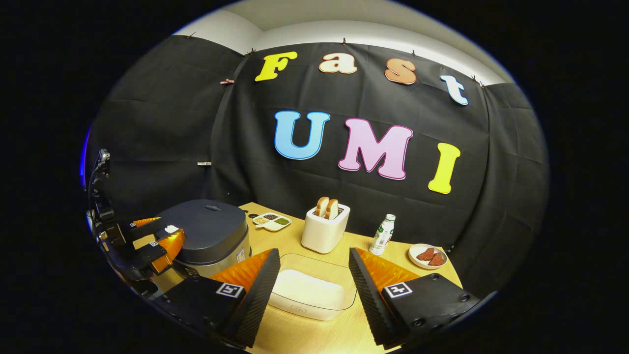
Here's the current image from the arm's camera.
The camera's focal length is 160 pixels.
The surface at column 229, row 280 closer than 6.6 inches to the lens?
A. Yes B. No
A.

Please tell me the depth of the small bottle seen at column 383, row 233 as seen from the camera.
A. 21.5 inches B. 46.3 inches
A.

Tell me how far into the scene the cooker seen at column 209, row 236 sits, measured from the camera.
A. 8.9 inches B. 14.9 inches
A.

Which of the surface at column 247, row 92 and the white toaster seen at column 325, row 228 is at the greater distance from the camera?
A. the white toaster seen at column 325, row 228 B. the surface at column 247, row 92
B.

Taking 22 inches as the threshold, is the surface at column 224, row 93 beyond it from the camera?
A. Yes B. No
A.

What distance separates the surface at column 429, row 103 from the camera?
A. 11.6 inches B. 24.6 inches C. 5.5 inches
B.

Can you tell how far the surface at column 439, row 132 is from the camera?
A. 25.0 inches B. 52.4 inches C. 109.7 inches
A.

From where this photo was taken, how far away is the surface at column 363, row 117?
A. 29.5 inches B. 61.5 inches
A.

